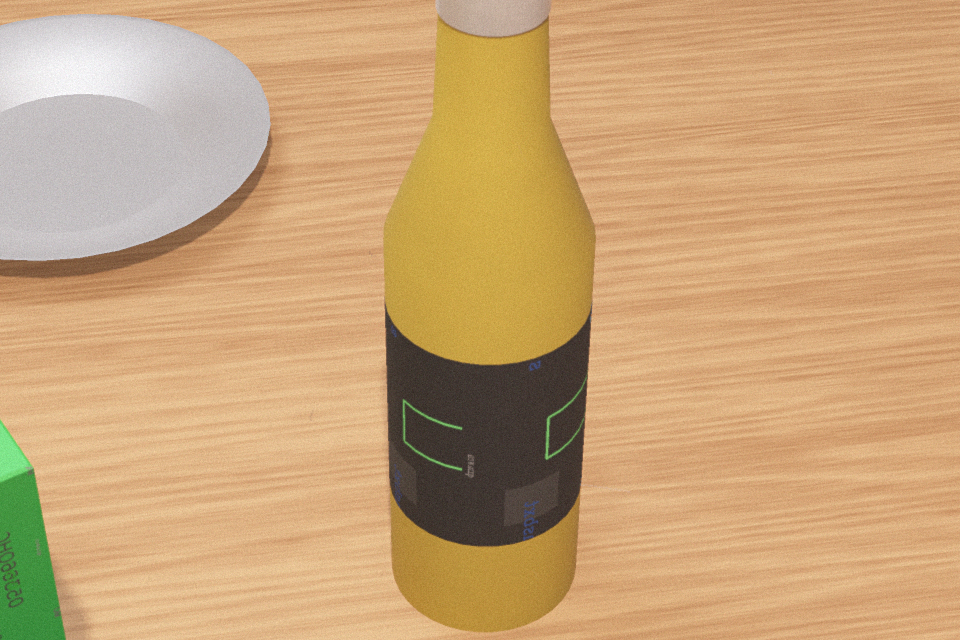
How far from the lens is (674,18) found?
921 mm

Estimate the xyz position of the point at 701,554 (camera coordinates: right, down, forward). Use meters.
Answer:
(0.072, 0.077, 0.685)

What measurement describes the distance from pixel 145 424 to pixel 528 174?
22.7 cm

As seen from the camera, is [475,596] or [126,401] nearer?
[475,596]

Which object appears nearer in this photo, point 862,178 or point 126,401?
point 126,401

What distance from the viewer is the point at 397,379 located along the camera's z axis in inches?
23.94

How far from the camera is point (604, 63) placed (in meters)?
0.894

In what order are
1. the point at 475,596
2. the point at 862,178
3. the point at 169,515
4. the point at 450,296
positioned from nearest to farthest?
the point at 450,296 → the point at 475,596 → the point at 169,515 → the point at 862,178

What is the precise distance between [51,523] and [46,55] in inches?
10.06

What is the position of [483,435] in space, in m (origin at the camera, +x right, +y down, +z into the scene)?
(0.001, 0.033, 0.602)

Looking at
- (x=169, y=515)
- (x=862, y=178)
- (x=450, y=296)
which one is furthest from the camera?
(x=862, y=178)

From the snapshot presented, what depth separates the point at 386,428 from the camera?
72.8 cm

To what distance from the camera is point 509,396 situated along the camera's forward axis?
59.2 centimetres

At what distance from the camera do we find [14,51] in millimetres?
871

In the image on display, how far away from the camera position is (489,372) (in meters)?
0.585

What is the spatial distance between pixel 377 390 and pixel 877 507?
0.178 meters

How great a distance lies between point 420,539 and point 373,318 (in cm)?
14.7

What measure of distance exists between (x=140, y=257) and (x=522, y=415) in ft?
0.811

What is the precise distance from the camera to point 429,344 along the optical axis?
585 mm

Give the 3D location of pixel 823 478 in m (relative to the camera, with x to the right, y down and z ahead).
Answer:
(0.117, 0.054, 0.712)

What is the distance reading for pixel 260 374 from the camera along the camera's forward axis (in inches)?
29.43

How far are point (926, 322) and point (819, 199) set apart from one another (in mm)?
79

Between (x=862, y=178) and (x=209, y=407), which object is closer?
(x=209, y=407)
